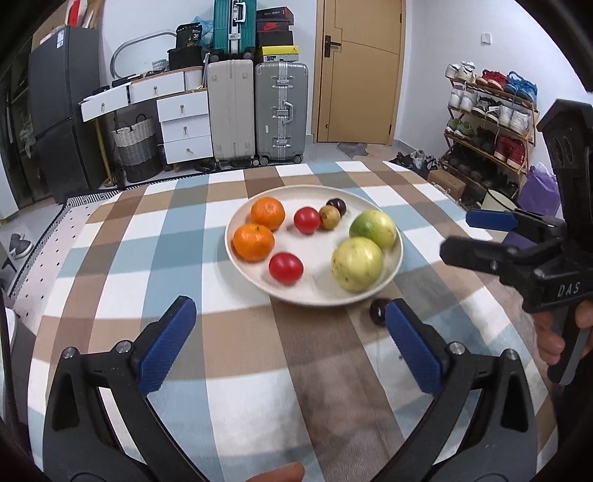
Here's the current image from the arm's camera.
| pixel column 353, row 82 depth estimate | 74.0 inches |
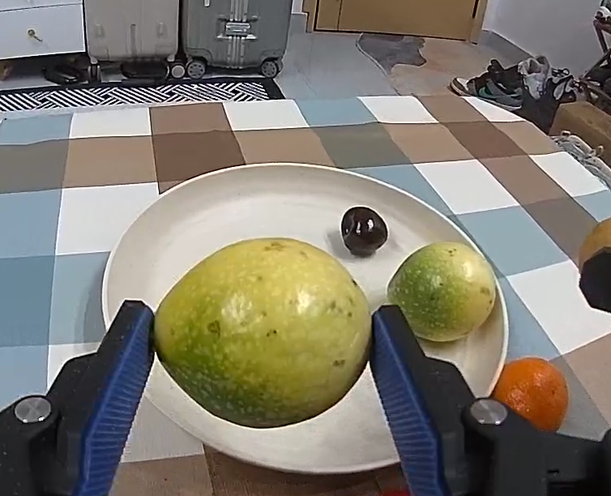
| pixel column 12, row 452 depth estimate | 2.3 inches |
